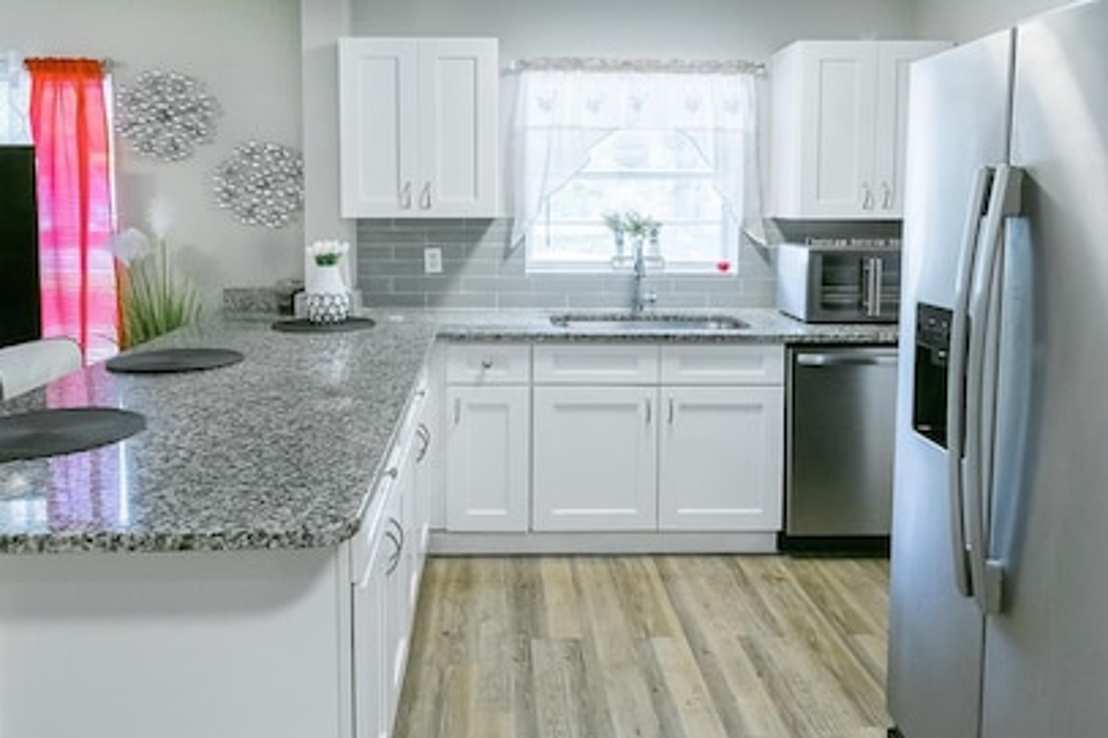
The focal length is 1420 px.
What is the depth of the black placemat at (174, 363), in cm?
395.9
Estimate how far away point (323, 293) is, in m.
5.033
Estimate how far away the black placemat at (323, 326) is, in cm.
498.4
